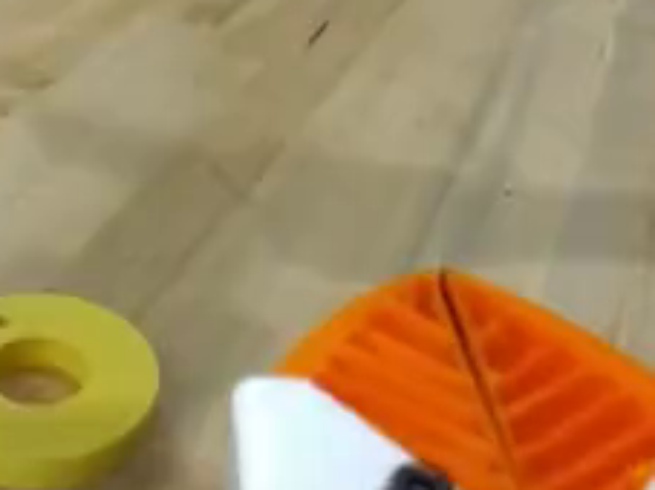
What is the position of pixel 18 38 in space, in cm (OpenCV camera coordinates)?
(-18.9, -12.7, 62.6)

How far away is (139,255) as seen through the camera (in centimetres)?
46.8

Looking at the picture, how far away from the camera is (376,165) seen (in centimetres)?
57.1

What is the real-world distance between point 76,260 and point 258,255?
8.4 centimetres

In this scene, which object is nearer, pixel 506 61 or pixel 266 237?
pixel 266 237

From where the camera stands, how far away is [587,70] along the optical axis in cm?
71.9

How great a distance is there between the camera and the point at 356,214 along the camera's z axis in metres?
0.53

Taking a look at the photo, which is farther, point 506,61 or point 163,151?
point 506,61

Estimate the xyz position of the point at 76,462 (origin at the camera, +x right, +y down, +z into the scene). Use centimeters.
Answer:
(-8.5, 7.4, 34.8)

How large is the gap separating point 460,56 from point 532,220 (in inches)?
7.60

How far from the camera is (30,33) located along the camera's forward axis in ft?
2.09

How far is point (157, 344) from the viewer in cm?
42.1

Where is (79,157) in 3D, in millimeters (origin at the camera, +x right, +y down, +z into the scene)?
(-127, -45, 526)

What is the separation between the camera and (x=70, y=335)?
1.289 ft

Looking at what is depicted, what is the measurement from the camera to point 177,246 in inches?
18.80

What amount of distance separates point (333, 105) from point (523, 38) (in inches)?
7.57

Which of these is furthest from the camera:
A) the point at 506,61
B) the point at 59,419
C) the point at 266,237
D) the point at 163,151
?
the point at 506,61

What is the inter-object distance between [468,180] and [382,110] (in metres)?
0.08

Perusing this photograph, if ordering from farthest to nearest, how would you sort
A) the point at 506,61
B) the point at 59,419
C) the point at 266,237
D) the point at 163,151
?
the point at 506,61 → the point at 163,151 → the point at 266,237 → the point at 59,419

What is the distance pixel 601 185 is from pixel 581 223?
4.8 centimetres

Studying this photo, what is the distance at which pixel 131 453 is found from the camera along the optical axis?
14.58 inches

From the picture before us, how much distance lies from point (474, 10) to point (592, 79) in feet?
0.37
